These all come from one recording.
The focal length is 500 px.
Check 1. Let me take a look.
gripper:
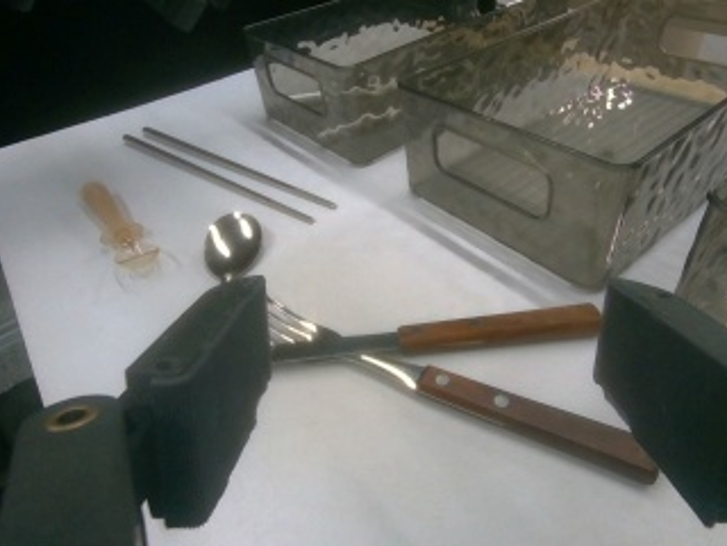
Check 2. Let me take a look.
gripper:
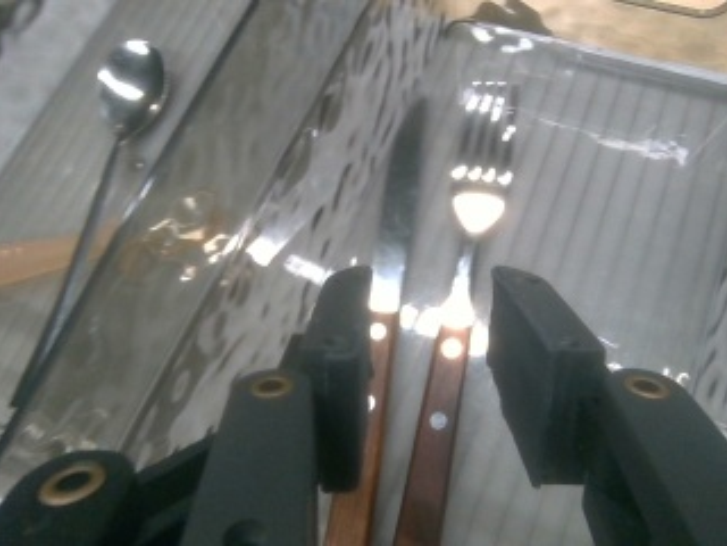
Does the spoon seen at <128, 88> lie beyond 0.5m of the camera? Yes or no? no
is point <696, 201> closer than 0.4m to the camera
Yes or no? yes
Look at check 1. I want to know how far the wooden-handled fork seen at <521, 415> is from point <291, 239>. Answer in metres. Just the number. 0.184
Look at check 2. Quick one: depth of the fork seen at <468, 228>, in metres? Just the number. 0.212
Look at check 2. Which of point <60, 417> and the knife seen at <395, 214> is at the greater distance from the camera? knife seen at <395, 214>
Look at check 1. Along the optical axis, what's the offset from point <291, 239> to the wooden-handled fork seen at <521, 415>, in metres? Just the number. -0.125
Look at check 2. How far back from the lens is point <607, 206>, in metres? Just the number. 0.206
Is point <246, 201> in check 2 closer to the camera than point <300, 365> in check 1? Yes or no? yes
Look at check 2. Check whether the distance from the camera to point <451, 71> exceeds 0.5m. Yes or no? no
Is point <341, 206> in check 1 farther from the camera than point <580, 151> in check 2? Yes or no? yes
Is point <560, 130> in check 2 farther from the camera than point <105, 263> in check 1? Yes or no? no
